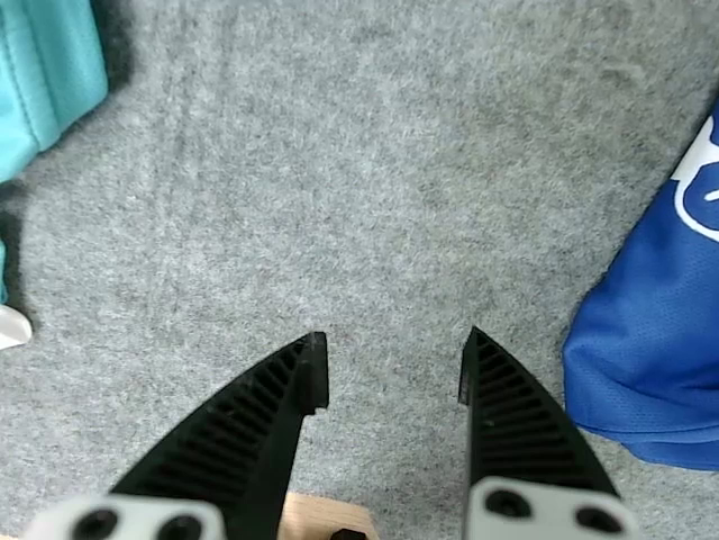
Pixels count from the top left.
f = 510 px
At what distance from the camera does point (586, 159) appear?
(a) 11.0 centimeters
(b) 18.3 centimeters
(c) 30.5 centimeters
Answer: (b)
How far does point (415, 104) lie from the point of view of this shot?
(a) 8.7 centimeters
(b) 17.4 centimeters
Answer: (b)
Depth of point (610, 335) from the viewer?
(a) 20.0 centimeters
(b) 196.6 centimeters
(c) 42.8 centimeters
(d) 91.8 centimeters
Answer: (a)
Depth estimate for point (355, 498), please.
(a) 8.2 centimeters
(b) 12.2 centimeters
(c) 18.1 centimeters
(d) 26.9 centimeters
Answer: (d)
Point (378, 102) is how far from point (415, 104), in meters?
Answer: 0.013 meters
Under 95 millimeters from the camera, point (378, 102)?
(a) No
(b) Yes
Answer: (a)
